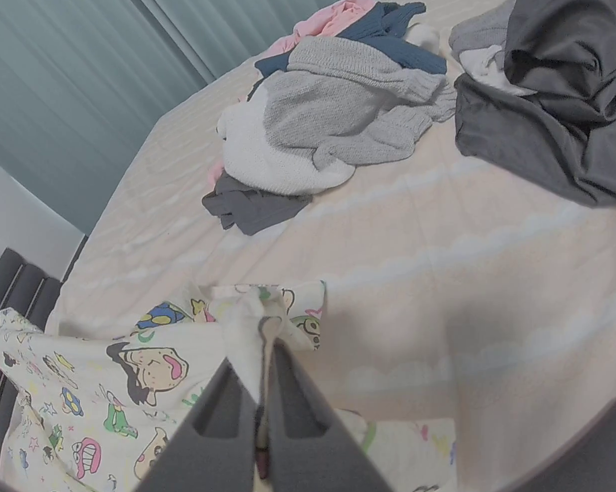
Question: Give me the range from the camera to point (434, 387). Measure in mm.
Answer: I'd say 145 millimetres.

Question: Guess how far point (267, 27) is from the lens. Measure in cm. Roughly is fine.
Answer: Looks like 90 centimetres.

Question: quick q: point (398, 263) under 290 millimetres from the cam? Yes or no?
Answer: yes

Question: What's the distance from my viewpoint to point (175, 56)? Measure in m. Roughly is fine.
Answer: About 0.90 metres from the camera.

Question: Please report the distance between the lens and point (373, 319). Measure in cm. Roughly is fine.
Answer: That's 18 centimetres.

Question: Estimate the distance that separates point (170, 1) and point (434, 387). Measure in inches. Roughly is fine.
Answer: Approximately 55 inches.

